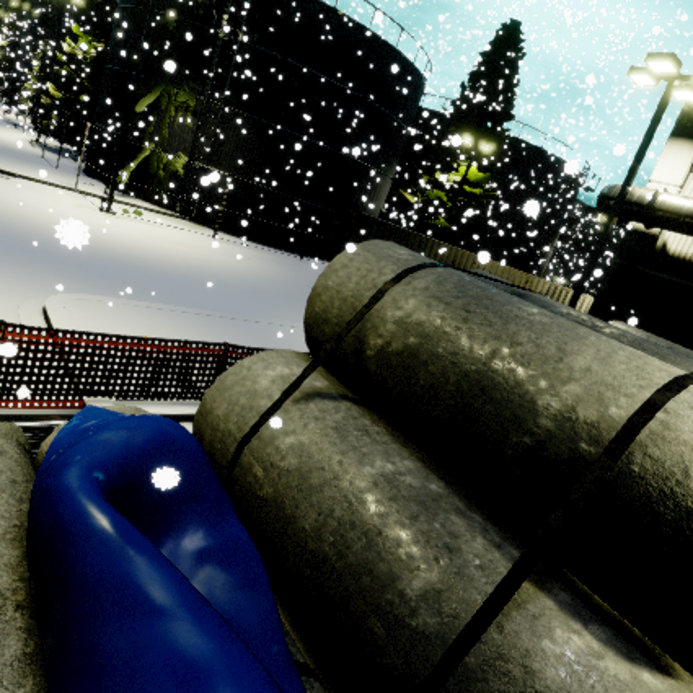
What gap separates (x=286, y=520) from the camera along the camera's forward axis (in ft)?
16.5

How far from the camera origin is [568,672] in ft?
10.8

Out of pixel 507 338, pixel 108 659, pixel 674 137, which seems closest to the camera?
pixel 108 659

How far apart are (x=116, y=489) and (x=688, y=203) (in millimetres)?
15213

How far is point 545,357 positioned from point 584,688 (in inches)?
96.9

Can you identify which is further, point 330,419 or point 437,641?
point 330,419

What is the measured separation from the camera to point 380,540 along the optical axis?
436cm

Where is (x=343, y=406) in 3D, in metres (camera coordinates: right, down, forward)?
(-0.01, 0.68, 5.90)

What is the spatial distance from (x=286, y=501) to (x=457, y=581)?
1.88 m

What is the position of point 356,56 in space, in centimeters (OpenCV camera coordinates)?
(61, -1507, 2700)

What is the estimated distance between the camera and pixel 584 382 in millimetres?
4191

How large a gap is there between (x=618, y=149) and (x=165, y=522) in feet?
18.6

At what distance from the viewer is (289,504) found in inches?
199

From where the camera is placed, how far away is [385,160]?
31810 mm

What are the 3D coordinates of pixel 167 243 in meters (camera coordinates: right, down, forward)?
(-7.05, -4.11, 21.46)

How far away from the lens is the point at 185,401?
875 centimetres

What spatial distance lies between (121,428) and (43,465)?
63cm

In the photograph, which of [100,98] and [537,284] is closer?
[537,284]

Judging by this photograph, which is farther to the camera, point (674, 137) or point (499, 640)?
point (674, 137)

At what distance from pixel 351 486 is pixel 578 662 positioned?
2251 mm

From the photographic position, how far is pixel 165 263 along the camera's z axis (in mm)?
18313

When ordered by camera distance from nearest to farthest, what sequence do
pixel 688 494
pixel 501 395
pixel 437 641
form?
1. pixel 688 494
2. pixel 437 641
3. pixel 501 395

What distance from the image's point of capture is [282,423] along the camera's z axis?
574 cm
